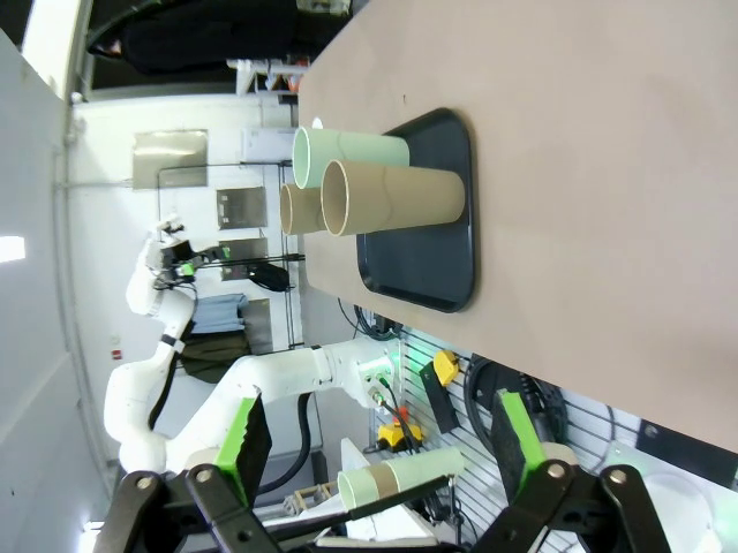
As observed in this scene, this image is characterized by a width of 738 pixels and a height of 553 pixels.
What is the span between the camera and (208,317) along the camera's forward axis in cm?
394.0

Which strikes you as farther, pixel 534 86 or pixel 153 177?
pixel 153 177

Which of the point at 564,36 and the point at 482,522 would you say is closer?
the point at 564,36

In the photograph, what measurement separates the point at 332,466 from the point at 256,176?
10.525 feet

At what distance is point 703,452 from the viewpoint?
331mm

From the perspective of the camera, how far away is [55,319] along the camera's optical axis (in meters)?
3.25

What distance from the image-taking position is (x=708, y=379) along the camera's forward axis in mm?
237

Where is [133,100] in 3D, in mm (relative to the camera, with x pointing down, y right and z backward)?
(-1944, -2487, -3532)

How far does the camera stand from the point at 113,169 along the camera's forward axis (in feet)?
11.79

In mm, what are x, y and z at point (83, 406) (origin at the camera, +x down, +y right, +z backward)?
(1321, -3222, -3739)

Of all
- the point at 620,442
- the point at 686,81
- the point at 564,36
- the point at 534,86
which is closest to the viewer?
the point at 686,81

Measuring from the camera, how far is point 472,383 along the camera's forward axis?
0.72 metres

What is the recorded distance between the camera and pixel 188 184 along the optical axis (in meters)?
3.90

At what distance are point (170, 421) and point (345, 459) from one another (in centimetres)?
378.7

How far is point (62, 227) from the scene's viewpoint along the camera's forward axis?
336.7 cm

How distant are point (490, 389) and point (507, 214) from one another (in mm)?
366

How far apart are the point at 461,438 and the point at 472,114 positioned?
614 mm

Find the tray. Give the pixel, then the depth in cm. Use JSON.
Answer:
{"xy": [427, 247], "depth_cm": 58.2}
